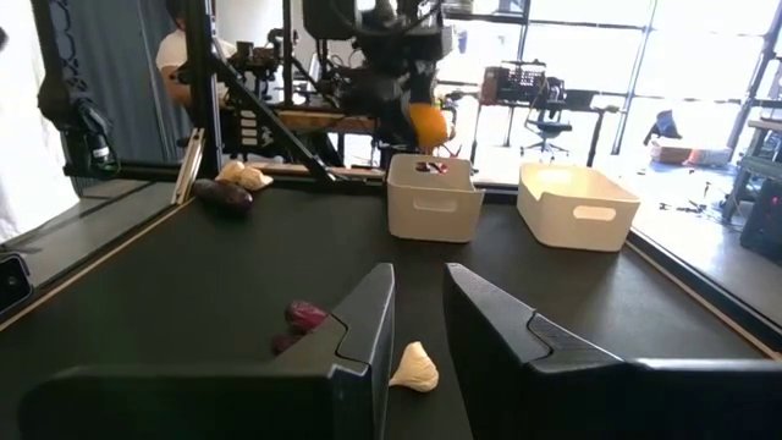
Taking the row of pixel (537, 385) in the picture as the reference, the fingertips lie above it.
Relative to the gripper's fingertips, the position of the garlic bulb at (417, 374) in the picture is lower.
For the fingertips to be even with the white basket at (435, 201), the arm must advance 42.3 cm.
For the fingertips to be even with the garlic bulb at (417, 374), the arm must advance 14.4 cm.
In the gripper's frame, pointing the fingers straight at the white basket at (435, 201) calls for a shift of 5.3 cm right and 11.0 cm down.
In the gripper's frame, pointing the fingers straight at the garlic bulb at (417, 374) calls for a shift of 1.1 cm right and 15.8 cm down.
